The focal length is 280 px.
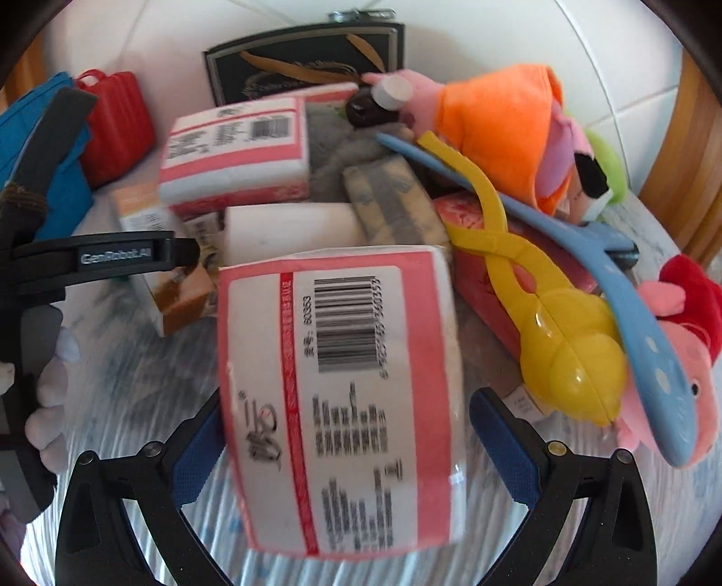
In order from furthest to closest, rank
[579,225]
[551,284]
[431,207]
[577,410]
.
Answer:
[579,225] > [431,207] > [551,284] > [577,410]

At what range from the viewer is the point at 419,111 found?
19.0cm

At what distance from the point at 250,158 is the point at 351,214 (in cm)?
8.3

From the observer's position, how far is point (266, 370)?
84 mm

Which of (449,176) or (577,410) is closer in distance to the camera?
(577,410)

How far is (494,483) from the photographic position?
115 millimetres

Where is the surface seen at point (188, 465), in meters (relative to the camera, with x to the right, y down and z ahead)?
(-0.051, 0.049, 0.063)

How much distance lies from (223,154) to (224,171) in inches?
0.57

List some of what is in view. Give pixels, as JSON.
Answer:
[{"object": "pink-and-white tissue pack", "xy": [343, 397]}]

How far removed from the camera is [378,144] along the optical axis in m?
0.18

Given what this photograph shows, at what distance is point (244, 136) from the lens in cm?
16.3

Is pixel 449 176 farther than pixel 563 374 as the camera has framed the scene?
Yes

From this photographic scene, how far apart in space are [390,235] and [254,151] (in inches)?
4.47

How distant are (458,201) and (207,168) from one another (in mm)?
175

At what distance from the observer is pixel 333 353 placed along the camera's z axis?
0.278ft

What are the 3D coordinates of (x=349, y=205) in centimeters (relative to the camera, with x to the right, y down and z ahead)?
(-0.4, -6.5, 17.2)

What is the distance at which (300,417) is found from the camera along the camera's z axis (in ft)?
0.27

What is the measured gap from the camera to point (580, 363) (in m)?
0.07
